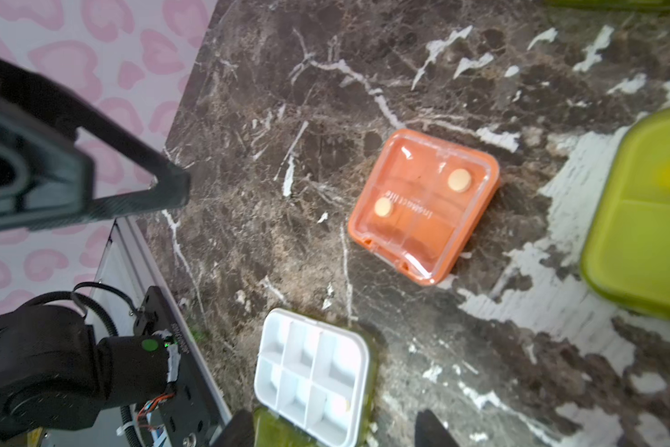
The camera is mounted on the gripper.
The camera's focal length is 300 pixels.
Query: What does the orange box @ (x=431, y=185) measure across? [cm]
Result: 6.7 cm or so.
